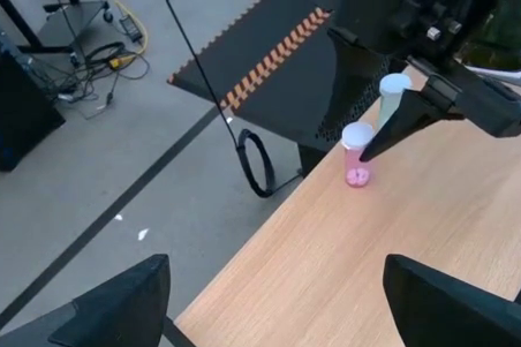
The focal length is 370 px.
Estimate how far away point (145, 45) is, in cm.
252.0
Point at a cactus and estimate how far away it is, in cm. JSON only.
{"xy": [513, 19], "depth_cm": 38.2}
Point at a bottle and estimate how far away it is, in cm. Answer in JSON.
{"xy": [356, 136], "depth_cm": 30.9}
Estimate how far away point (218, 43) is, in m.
2.321
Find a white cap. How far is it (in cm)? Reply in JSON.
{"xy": [387, 87], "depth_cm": 32.7}
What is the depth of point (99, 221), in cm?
174.4
